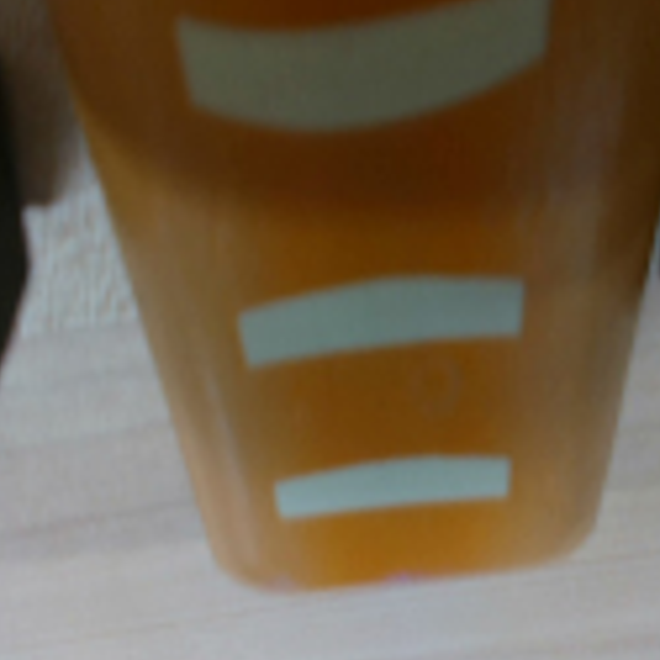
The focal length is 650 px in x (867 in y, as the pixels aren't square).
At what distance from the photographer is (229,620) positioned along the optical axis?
112 millimetres

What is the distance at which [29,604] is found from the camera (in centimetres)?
10.9

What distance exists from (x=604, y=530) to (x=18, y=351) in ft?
0.278

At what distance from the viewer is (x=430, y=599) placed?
110mm

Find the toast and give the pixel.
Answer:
(366, 282)

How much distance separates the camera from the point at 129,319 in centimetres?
7.8

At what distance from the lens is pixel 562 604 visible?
0.364 ft

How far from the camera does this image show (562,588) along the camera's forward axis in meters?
0.109

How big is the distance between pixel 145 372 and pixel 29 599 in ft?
0.152

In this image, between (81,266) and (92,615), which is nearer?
(81,266)

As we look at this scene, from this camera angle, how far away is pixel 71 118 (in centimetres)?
6.5

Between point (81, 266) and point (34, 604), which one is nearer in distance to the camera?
point (81, 266)

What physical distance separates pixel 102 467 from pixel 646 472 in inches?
3.01

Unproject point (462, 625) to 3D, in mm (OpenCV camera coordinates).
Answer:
(23, 38, 114)

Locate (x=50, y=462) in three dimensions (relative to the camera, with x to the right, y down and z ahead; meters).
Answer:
(-0.038, 0.014, 0.090)

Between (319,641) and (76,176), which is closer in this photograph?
(76,176)

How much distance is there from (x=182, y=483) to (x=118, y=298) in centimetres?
2.6

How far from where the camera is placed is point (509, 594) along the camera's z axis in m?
0.109
